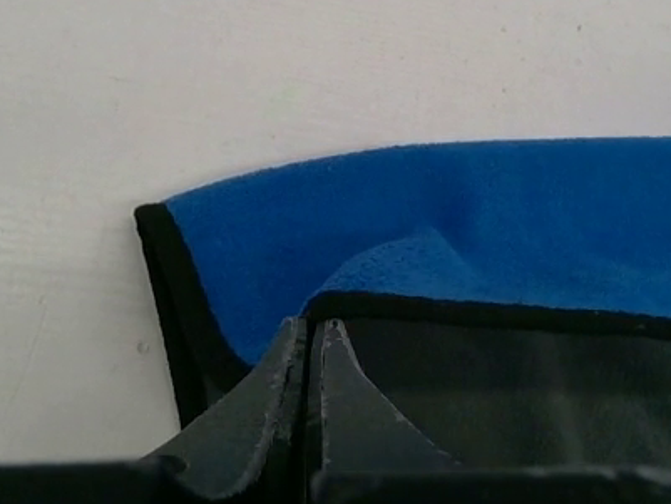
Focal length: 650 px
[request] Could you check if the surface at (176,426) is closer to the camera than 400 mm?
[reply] yes
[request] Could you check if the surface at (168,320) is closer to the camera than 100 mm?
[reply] no
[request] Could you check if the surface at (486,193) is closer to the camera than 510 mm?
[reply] yes
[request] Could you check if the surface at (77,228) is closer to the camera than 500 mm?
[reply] yes
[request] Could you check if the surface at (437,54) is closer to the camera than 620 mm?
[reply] yes
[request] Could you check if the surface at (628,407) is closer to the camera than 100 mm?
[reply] no
